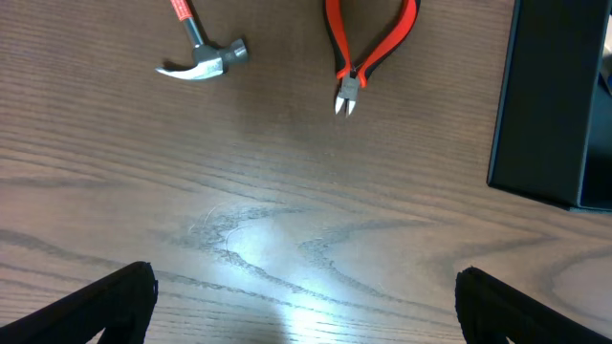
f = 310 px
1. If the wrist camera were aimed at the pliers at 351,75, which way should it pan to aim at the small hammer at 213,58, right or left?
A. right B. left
B
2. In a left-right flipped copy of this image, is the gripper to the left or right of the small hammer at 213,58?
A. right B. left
B
